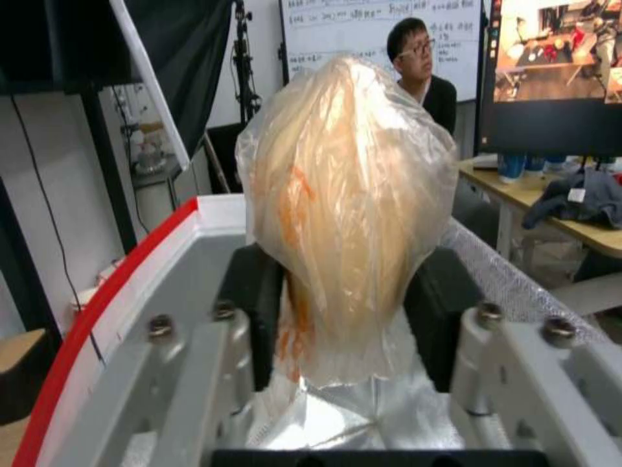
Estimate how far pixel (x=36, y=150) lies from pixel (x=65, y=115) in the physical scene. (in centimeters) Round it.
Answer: 17
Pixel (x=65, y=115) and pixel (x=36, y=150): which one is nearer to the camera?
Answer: pixel (x=36, y=150)
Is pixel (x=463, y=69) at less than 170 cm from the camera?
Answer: No
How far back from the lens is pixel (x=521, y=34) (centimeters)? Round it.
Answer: 86
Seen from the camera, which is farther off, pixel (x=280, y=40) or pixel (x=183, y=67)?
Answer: pixel (x=280, y=40)
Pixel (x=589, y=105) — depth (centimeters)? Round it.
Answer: 83
